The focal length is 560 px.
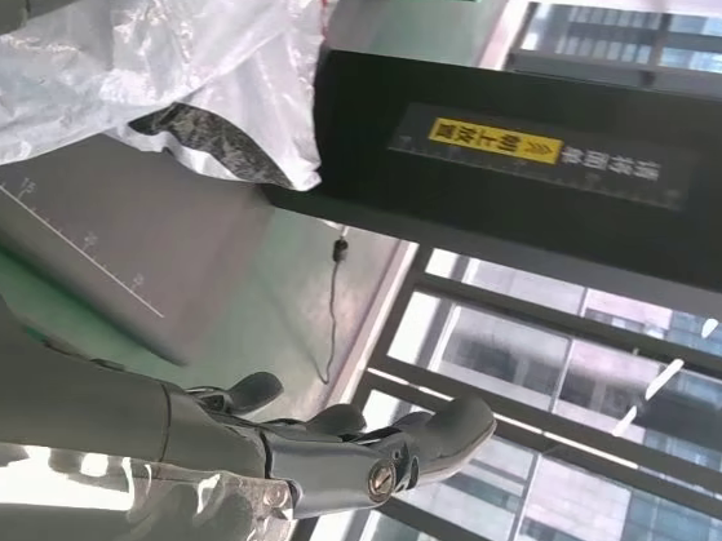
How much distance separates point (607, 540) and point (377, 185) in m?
2.440

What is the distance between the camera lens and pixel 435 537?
8.101 ft

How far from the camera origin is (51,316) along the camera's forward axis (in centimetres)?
32.1

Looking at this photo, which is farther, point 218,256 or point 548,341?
point 548,341

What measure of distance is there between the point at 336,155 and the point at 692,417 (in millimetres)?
2593

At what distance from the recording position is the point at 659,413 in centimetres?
247.9

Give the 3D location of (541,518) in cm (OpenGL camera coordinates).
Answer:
(77.8, -106.9, -238.9)

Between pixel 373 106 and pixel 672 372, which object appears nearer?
pixel 373 106

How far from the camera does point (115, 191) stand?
296 millimetres

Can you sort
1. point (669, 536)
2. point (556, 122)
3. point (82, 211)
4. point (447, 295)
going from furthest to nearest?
point (447, 295) → point (669, 536) → point (556, 122) → point (82, 211)

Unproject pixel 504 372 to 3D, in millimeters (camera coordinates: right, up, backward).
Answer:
(708, -506, -2763)

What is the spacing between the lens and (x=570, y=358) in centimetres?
271.0

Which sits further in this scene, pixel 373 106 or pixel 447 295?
pixel 447 295

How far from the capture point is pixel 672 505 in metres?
2.285

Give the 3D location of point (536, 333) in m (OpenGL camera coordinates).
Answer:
(0.884, -0.320, -2.824)

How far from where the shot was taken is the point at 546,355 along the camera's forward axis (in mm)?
2746

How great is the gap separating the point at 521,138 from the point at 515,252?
0.082 m

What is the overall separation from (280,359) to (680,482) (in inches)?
92.93

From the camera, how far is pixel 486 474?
100.02 inches

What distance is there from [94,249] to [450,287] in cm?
282.9

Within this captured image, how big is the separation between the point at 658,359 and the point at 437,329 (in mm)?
1045

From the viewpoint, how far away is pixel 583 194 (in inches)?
13.95

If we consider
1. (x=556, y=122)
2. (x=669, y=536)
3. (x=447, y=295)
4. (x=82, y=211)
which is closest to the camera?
(x=82, y=211)
